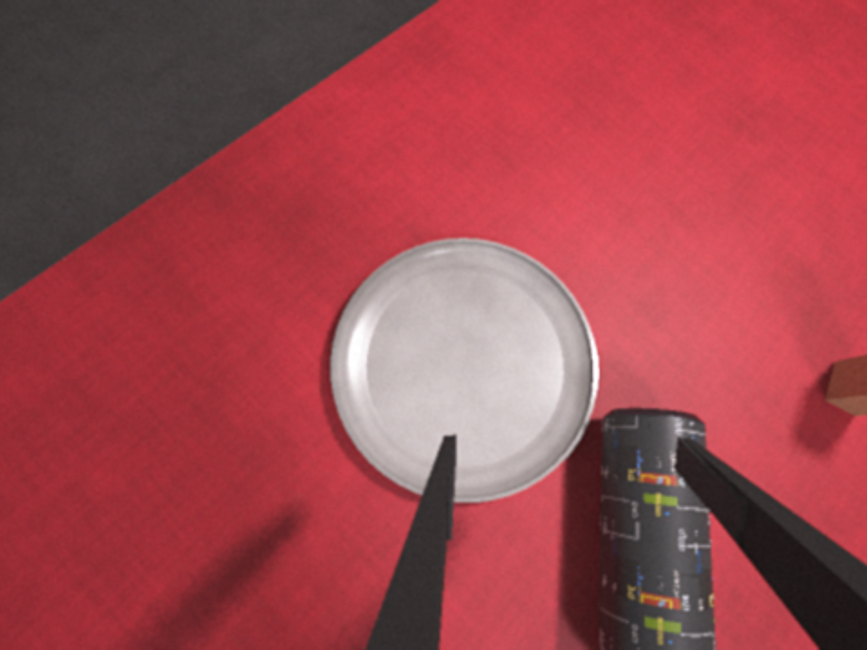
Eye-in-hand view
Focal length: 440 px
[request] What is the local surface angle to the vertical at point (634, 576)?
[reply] about 44°
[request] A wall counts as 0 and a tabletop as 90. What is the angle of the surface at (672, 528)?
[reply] about 82°
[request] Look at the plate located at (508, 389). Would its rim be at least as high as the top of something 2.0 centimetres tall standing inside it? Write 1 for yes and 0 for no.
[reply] 0
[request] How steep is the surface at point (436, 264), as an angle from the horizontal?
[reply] about 21°
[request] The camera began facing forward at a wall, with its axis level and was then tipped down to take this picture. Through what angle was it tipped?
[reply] about 74°
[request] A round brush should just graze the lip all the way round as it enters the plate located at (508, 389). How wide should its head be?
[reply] about 15.3 centimetres
